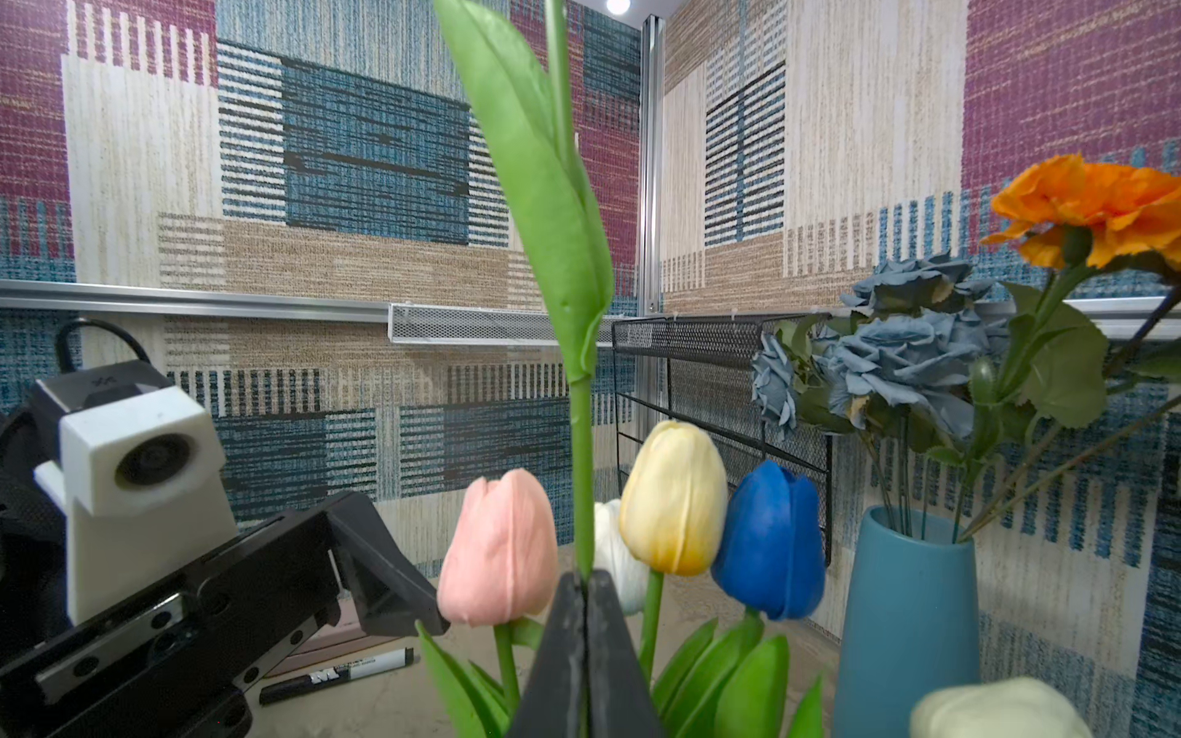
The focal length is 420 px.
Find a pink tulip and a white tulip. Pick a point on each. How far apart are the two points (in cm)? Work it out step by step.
Pink tulip: pixel (498, 577), depth ≈ 12.2 cm
White tulip: pixel (1015, 708), depth ≈ 11.5 cm
Offset across the image ≈ 14.8 cm
Depth offset = 12.2 − 11.5 = 0.7 cm
Distance = √(offset across the image² + depth offset²) = √(14.8² + 0.7²) = 14.8 cm
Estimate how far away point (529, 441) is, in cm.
78.4
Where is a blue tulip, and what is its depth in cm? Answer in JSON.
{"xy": [769, 564], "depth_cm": 12.3}
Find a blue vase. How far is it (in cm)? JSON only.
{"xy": [912, 611], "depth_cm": 31.0}
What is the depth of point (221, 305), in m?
0.546
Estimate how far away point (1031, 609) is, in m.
0.389
